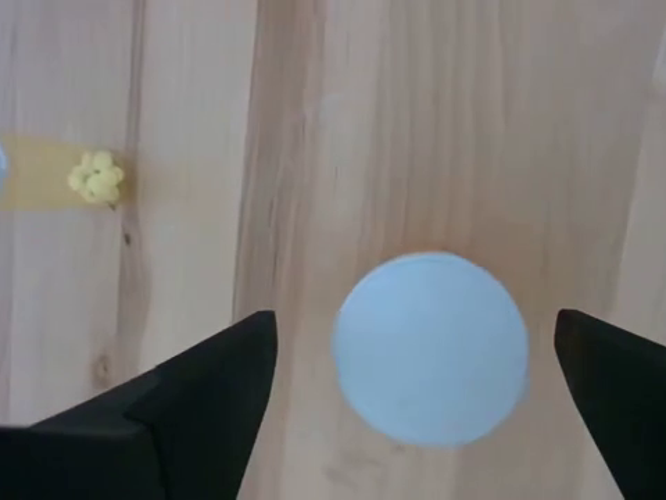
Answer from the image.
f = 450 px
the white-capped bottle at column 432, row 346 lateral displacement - right by 2 mm
